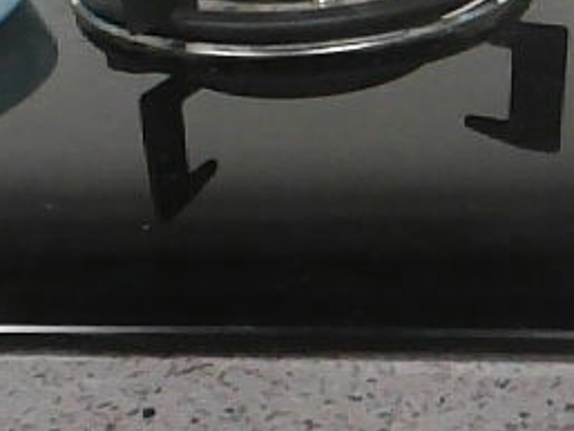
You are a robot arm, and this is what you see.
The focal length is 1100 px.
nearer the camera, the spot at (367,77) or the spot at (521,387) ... spot at (521,387)
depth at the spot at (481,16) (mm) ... 375
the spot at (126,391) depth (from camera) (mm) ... 223
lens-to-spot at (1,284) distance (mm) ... 253
